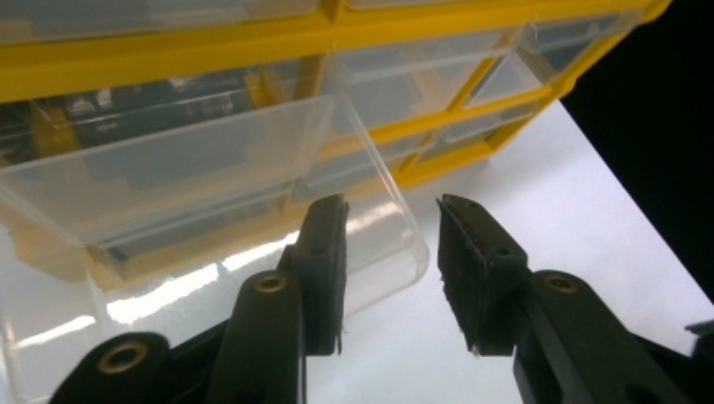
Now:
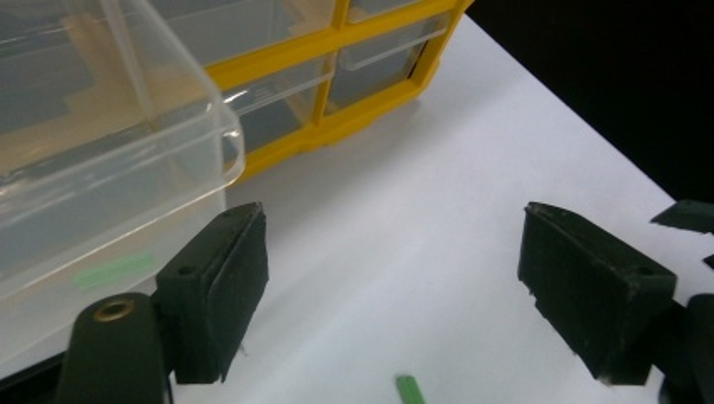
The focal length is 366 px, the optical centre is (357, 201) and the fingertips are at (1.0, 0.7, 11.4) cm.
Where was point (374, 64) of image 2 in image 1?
[467, 137]
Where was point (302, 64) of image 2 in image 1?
[410, 136]
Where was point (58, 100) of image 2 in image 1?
[239, 151]
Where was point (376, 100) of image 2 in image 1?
[454, 157]
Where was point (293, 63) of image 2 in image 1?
[407, 135]
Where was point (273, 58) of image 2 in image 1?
[394, 131]
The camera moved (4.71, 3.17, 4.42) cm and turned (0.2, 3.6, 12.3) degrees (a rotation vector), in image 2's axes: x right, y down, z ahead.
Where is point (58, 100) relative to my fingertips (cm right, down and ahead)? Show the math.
Match in image 1: (239, 151)
Lens distortion: small
With the camera's turn undone = (239, 151) rotated by (-0.2, -3.6, -12.3) degrees = (205, 181)
Disparity in x = 205 - 58 = 147 px
Pixels from centre = 205 - 357 = -152 px
Depth = (focal length × move right - pixels from centre × move ahead) / disparity = (366 × 4.71 - (-152) × 4.42) / 147 = (1723.86 - (-671.84)) / 147 = 2395.7 / 147 = 16.3 cm
Right of the camera ≈ -13.5 cm
Down from the camera ≈ -4.6 cm
From the fingertips = (right, down, depth) - fingertips = (-13.5, -4.6, 16.3) - (1.0, 0.7, 11.4) = (-14.5, -5.3, 4.9) cm
Would closing now pinch that exact spot? no
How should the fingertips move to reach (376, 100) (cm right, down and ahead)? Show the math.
Match in image 1: (454, 157)
Lens distortion: small
With the camera's turn undone = (454, 157) rotated by (-0.2, -3.6, -12.3) degrees = (419, 142)
Disparity in x = 419 - 376 = 43 px
Pixels from centre = 419 - 357 = 62 px
Depth = (focal length × move right - pixels from centre × move ahead) / disparity = (366 × 4.71 - 62 × 4.42) / 43 = (1723.86 - 274.04) / 43 = 1449.82 / 43 = 33.7 cm
Right of the camera = (x - centre x) × depth / focal length = (376 - 357) × 33.7 / 366 = 1.7 cm
Down from the camera = (y - centre y) × depth / focal length = (100 - 201) × 33.7 / 366 = -9.3 cm
From the fingertips = (right, down, depth) - fingertips = (1.7, -9.3, 33.7) - (1.0, 0.7, 11.4) = (0.7, -10.0, 22.3) cm
Would closing now pinch that exact spot? no
